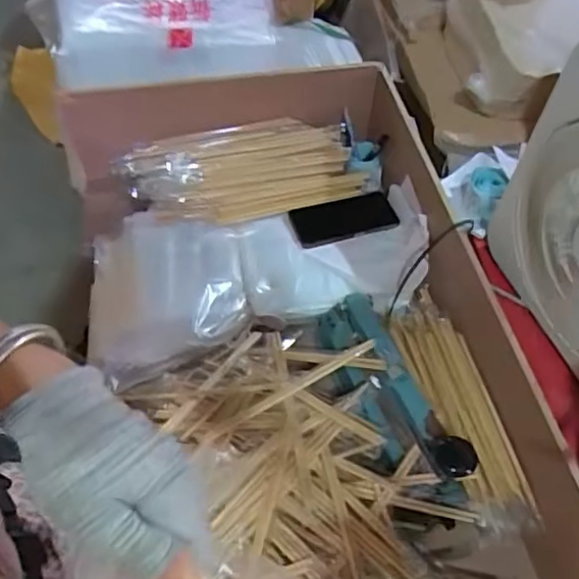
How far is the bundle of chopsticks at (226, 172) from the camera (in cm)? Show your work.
Edge pixels: (125, 191), (351, 151)
True size ≈ 37.7 cm
Apparent size = √((351 - 125)² + (191 - 151)²) = 230 px
Focal length ≈ 620 px
Depth = focal length · true size / apparent size = 620 · 37.7 / 230 = 101.6 cm
